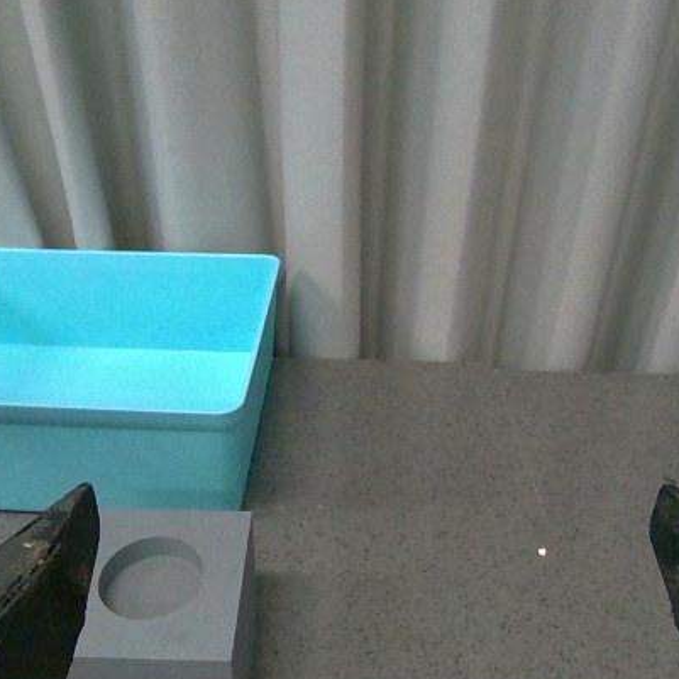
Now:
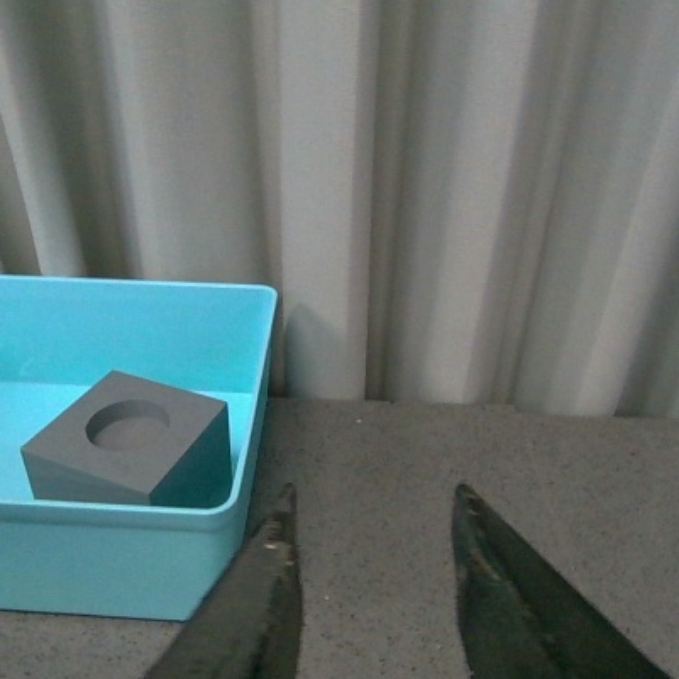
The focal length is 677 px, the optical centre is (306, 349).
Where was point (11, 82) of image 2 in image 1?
[55, 80]
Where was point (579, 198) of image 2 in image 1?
[543, 176]
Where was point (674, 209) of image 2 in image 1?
[622, 181]
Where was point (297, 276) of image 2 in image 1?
[298, 246]
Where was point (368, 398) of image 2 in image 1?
[362, 357]
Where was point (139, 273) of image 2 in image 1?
[161, 248]
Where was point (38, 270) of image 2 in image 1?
[73, 246]
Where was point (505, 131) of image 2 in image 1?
[472, 115]
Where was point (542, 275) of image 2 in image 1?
[514, 245]
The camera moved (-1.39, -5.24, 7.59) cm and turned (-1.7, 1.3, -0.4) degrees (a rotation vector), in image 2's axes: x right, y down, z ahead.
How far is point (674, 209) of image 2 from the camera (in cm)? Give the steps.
In image 1: (622, 181)
Lens distortion: small
With the camera's turn undone = (622, 181) rotated by (1.7, -1.3, 0.4) degrees = (607, 164)
Disparity in x = 607 - 674 = -67 px
Pixels from centre = 607 - 306 = 301 px
Depth = (focal length * move right - pixels from centre * move ahead) / disparity = (677 * (-1.39) - 301 * 7.59) / (-67) = (-941.03 - 2284.59) / (-67) = -3225.62 / (-67) = 48.1 cm
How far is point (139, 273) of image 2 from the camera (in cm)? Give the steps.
In image 1: (161, 248)
Lens distortion: small
With the camera's turn undone = (161, 248) rotated by (1.7, -1.3, 0.4) degrees = (145, 226)
Disparity in y = 226 - 273 = -47 px
Pixels from centre = 226 - 349 = -123 px
Depth = (focal length * move down - pixels from centre * move ahead) / disparity = (677 * (-5.24) - (-123) * 7.59) / (-47) = (-3547.48 - (-933.57)) / (-47) = -2613.91 / (-47) = 55.6 cm
